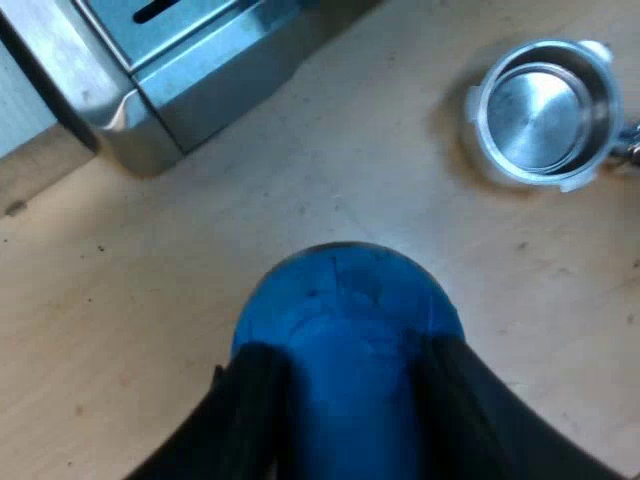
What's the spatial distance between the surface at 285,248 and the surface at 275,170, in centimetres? ~3.6 cm
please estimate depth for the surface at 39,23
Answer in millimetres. ~217 mm
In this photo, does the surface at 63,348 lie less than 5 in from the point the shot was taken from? no
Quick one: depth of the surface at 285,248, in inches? ~10.9 in
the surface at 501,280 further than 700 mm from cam no
